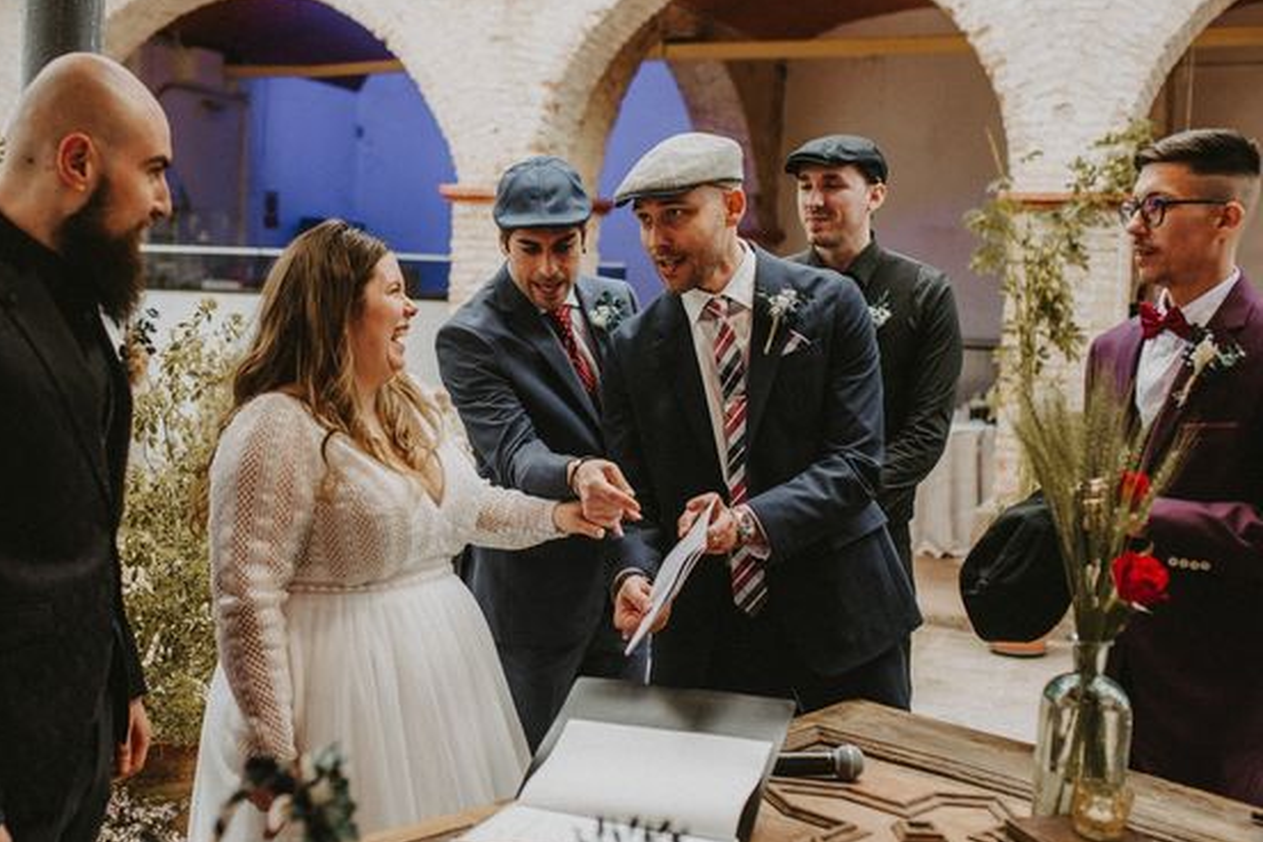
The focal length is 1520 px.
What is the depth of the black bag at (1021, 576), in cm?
269.3
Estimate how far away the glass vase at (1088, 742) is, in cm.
207.6
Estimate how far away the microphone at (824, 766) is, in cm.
234.4
